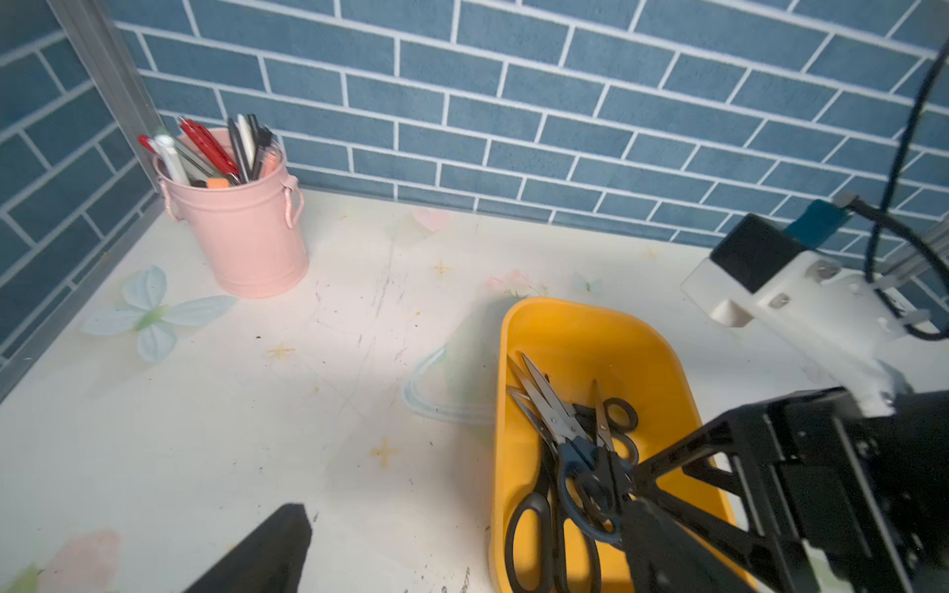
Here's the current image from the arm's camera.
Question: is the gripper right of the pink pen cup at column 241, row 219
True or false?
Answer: True

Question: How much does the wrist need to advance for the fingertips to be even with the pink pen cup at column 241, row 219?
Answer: 22.7 centimeters

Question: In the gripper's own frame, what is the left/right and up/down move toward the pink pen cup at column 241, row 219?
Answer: Left 19.1 centimeters, then up 2.8 centimeters

